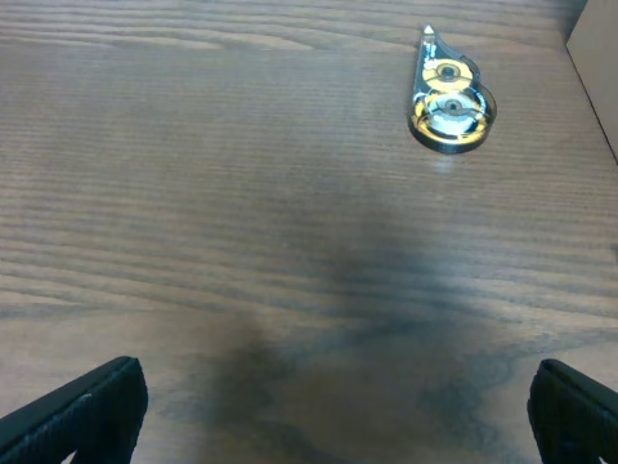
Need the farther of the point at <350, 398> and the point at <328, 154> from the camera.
The point at <328, 154>.
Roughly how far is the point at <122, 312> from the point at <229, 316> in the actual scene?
4.9 cm.
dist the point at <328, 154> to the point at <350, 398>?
12.7 cm.
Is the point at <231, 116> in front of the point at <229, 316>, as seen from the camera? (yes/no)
No.
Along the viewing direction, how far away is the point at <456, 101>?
22.6 cm.
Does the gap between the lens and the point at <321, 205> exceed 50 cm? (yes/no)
No.
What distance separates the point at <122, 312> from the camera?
19.5 cm.
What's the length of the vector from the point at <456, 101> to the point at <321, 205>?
9.6 cm.
